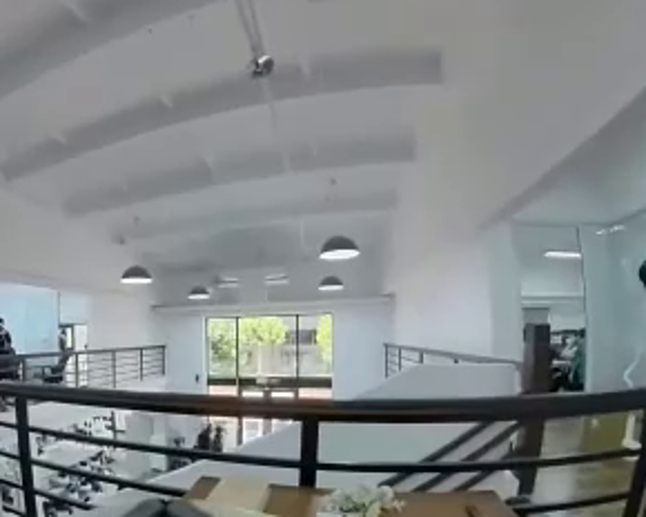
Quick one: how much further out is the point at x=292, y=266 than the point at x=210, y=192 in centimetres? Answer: 159
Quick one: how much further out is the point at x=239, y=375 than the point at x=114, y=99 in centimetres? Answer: 339
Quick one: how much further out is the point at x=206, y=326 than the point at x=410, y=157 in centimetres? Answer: 128
